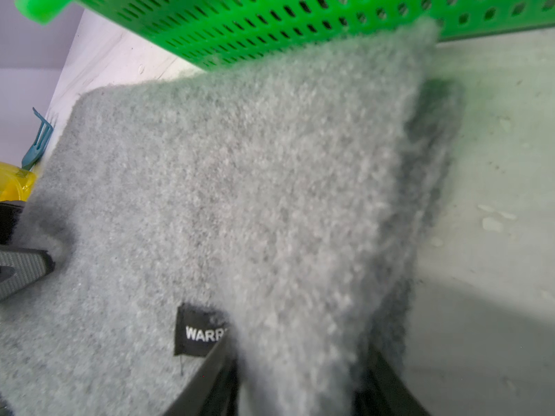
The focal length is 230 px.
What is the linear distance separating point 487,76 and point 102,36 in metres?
0.499

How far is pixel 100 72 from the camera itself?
344mm

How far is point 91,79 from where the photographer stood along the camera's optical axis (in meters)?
0.361

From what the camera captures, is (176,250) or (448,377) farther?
(176,250)

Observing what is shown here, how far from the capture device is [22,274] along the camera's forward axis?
0.150 m

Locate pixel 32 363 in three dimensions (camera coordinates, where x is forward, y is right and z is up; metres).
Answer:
(0.180, -0.174, -0.104)

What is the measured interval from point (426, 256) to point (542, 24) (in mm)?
93

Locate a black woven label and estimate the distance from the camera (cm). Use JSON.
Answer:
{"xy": [198, 331], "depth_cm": 10.8}

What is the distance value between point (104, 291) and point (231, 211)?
0.109m

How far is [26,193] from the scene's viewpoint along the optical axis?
0.391 m

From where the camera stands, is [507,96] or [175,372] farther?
[175,372]

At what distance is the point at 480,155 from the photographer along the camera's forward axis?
0.086m

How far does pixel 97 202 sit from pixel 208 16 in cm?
14.2

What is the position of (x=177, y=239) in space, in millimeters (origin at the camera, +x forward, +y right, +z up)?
(123, -50, -15)

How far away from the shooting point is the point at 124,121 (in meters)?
0.181

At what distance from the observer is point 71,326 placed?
166mm

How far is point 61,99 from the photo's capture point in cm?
43.2
